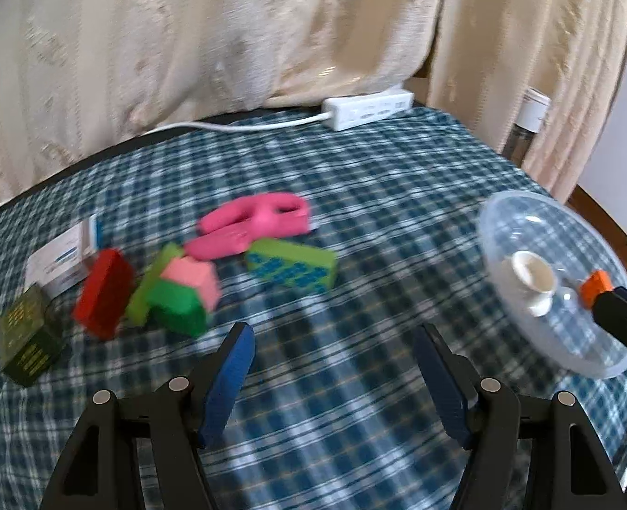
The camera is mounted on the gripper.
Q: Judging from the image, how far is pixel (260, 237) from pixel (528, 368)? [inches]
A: Best guess: 8.8 in.
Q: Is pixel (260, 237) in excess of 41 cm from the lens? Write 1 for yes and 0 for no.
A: 0
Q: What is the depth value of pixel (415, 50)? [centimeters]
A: It's roughly 32.5 cm from the lens.
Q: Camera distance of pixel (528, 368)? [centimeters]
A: It's about 15.9 cm away.
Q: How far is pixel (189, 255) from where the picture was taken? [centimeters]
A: I'd estimate 19.0 cm.
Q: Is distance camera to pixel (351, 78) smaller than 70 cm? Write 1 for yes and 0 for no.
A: 1
